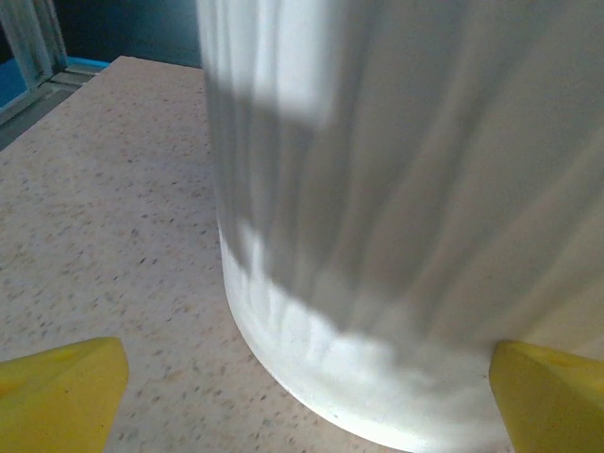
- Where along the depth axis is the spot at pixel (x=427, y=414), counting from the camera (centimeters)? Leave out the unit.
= 12.1
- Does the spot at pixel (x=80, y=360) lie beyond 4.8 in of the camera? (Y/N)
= N
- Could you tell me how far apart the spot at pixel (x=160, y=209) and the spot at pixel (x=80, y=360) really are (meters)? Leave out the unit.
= 0.186
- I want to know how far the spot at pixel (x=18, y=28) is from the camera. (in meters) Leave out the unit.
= 0.376
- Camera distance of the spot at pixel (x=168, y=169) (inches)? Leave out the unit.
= 11.2
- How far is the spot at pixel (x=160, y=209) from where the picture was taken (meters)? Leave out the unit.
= 0.251
